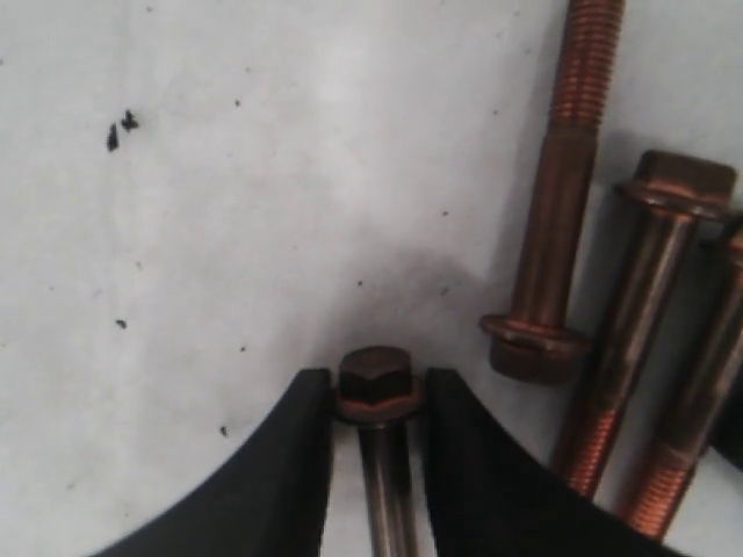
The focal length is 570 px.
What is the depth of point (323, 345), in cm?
12.4
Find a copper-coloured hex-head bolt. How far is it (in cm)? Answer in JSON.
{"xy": [682, 190], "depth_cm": 9.9}
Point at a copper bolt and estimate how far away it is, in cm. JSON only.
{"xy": [532, 348], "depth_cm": 10.5}
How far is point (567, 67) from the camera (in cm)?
10.4
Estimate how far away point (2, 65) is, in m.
0.12
